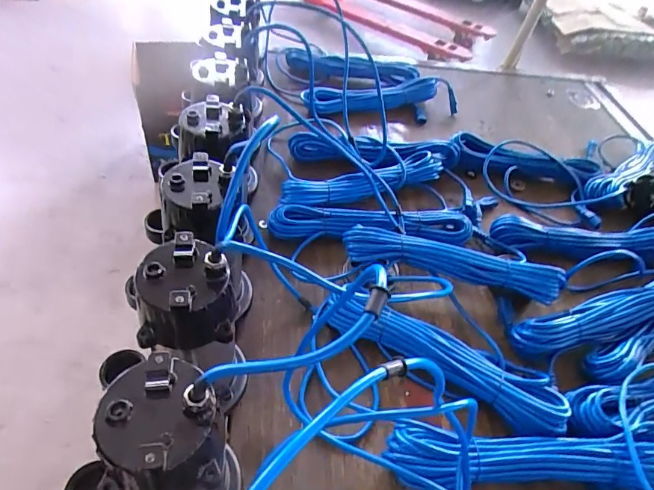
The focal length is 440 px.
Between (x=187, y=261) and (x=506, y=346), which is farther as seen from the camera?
(x=506, y=346)

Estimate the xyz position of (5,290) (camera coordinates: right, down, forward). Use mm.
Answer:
(-1122, 157, 1530)

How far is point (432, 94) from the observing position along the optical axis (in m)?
1.163

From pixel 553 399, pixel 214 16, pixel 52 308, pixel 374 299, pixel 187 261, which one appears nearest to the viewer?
pixel 374 299

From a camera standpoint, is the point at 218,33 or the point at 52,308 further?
the point at 52,308

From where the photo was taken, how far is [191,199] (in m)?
0.472

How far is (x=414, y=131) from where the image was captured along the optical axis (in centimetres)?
111.6

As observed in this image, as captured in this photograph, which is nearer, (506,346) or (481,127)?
(506,346)

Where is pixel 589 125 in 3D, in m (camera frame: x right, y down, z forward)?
(0.793, -0.361, 1.331)

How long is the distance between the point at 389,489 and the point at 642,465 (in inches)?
12.18

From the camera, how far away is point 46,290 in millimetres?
1545

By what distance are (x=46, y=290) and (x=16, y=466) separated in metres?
0.591

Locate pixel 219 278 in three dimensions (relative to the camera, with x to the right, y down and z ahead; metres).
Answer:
(-0.100, 0.031, 0.409)

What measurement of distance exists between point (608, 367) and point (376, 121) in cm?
71.3

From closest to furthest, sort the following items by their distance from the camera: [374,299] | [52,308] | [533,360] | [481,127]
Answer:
1. [374,299]
2. [533,360]
3. [481,127]
4. [52,308]

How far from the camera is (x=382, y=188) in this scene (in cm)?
83.4

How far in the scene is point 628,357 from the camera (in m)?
0.645

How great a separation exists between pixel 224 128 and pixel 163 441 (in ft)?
1.283

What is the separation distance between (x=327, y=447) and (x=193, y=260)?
28.9 cm

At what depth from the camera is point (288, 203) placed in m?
0.766

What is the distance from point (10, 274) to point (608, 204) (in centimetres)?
185.6

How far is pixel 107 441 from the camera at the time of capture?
0.307 m

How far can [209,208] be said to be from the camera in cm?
47.8
